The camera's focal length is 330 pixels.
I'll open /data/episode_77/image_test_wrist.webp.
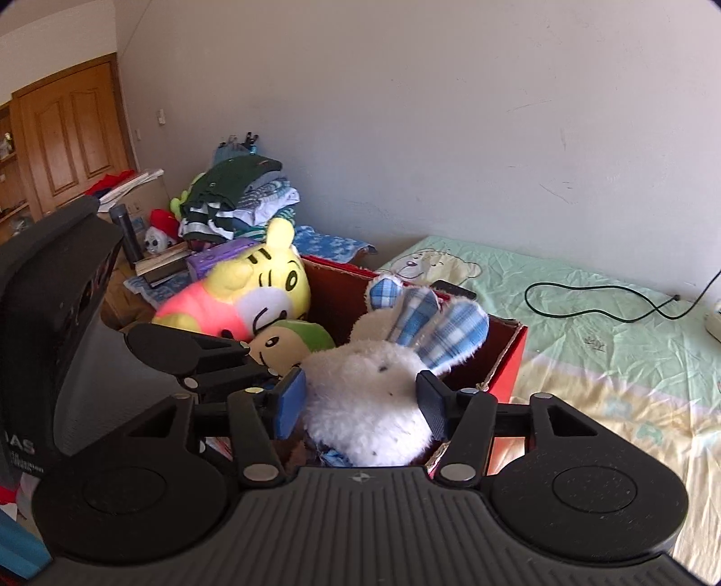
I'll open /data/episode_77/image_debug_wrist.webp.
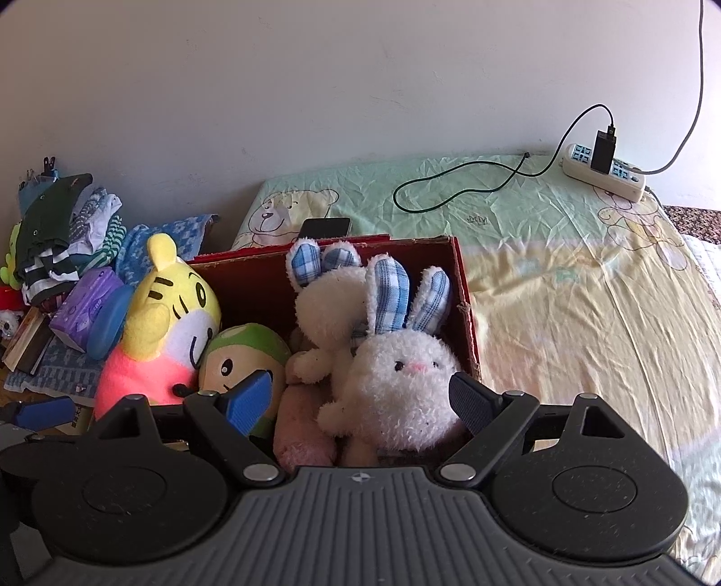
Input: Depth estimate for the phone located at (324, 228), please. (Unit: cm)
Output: 47.8 cm
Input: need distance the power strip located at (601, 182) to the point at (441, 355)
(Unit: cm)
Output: 51.3 cm
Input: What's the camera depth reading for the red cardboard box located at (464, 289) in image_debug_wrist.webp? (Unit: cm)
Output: 22.4 cm
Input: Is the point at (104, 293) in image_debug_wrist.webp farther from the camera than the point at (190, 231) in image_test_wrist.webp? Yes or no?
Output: no
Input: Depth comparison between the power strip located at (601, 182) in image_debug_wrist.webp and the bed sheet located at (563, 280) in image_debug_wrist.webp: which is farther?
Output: the power strip
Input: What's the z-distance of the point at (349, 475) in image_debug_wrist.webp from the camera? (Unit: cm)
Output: 5.6 cm
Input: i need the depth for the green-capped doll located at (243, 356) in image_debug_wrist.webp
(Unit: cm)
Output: 24.0 cm
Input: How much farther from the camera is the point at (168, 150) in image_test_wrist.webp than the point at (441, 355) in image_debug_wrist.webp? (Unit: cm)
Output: 123.6 cm
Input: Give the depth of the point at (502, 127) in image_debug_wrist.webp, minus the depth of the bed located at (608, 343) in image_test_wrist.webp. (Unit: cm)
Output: 18.2 cm
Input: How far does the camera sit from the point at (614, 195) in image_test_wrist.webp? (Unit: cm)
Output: 41.3 cm
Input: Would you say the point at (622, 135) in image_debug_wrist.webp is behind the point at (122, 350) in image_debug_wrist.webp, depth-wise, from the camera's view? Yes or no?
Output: yes
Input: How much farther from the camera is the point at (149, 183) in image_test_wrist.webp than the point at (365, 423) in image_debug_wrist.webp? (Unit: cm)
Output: 86.0 cm
